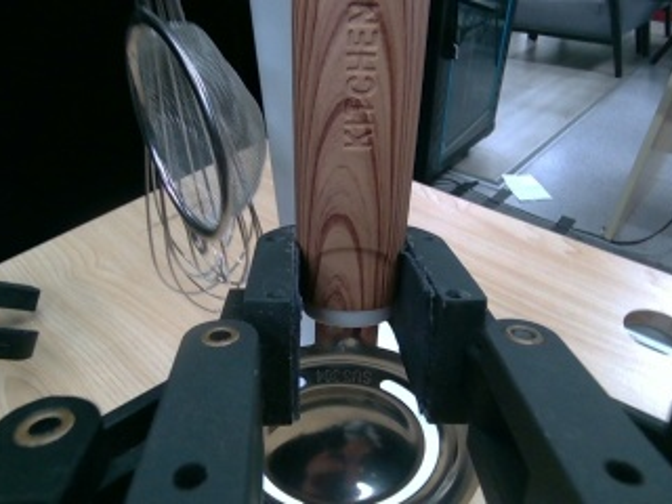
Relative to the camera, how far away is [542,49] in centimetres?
322.6

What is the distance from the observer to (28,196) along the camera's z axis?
96.9cm

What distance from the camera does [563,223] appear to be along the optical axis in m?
1.629

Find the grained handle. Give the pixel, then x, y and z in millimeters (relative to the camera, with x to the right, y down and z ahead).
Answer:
(360, 137), at (4, -21, 85)

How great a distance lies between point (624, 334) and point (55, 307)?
1.671 feet

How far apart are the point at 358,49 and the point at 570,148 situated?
90.10 inches

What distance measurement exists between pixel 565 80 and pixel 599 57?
542 mm

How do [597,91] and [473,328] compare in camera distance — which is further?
[597,91]

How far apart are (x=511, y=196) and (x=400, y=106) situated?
1.829m

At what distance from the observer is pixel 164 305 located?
16.73 inches

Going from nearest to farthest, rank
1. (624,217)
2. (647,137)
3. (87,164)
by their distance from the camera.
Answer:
(87,164) < (647,137) < (624,217)

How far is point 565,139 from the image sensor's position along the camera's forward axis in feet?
7.002

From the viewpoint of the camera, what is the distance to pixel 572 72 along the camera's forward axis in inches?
111.93

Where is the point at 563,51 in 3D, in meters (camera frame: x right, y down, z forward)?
(1.563, -1.380, 3.173)

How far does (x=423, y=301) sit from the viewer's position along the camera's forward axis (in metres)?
0.081

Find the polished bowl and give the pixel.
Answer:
(360, 442)

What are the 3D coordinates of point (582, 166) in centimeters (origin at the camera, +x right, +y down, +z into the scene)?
(102.8, -35.6, 193.4)

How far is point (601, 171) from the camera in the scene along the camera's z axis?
1.896 meters

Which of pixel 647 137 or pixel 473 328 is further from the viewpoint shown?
pixel 647 137
